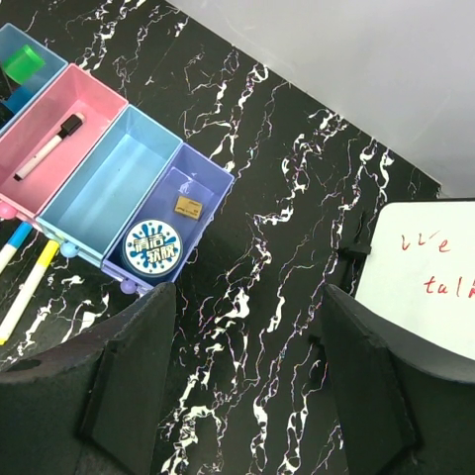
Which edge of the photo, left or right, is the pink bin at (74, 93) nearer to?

left

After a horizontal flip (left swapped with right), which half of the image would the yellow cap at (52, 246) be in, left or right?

right

